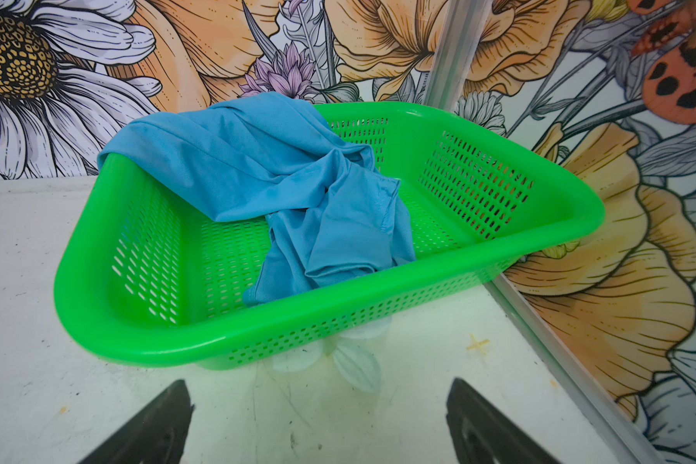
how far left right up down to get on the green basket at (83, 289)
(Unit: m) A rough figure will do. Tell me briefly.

0.11 m left and 0.02 m up to line up with the green basket at (83, 289).

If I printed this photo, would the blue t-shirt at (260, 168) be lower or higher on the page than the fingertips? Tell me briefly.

In the photo, the blue t-shirt at (260, 168) appears higher than the fingertips.

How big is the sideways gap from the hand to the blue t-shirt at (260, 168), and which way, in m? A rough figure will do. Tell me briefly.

Should be 0.07 m left.

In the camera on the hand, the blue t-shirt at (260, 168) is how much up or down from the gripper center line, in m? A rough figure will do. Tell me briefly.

Shift 0.02 m up to line up.

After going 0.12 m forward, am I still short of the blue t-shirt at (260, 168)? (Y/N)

Y.

